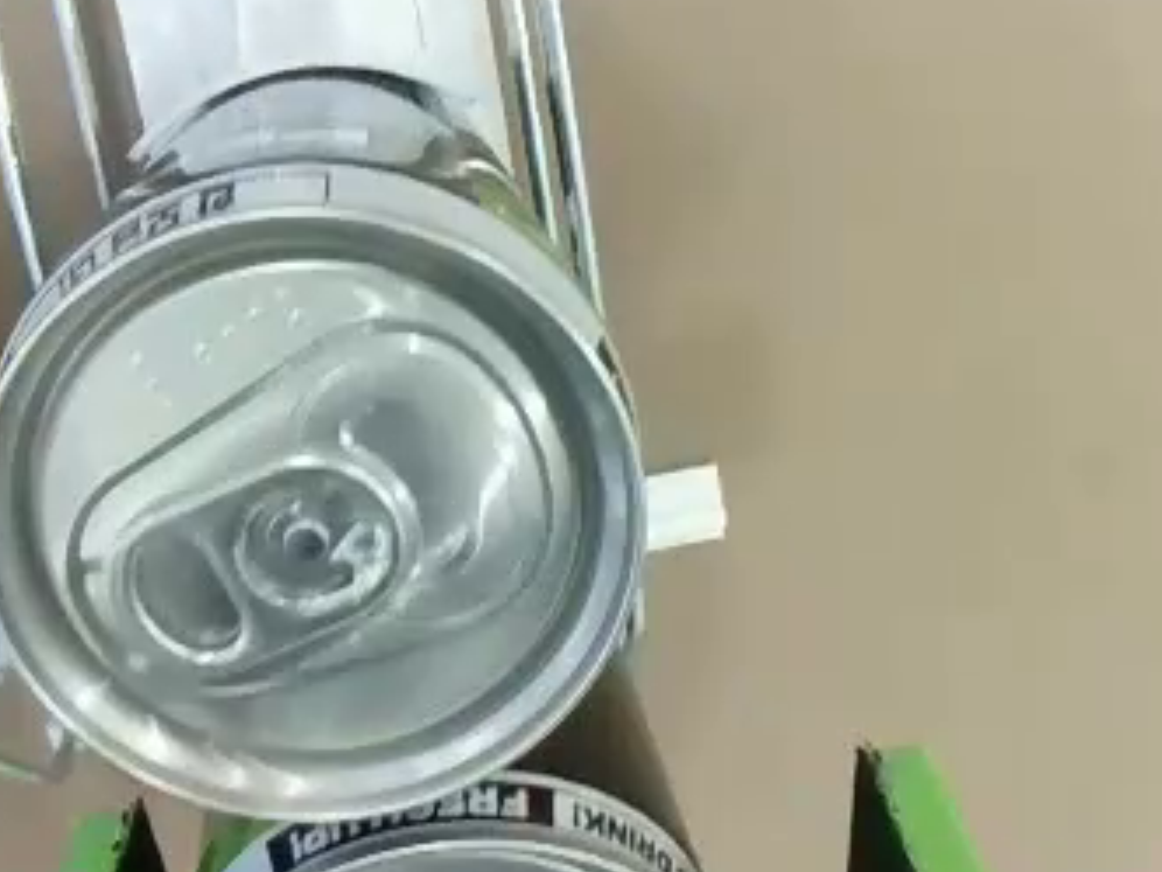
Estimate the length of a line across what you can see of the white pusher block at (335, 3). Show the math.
Real size ≈ 3.3 cm
Endpoints: (234, 5), (416, 2)
Apparent size = √((416 - 234)² + (5 - 2)²) = 182 px
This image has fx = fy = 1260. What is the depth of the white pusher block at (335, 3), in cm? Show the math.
Depth = focal length · real size / apparent size = 1260 · 3.3 / 182 = 22.8 cm
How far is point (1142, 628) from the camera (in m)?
0.29
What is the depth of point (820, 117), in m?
0.24
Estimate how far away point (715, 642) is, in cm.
28.1
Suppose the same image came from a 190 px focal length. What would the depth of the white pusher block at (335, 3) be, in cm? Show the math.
Depth = focal length · real size / apparent size = 190 · 3.3 / 182 = 3.4 cm
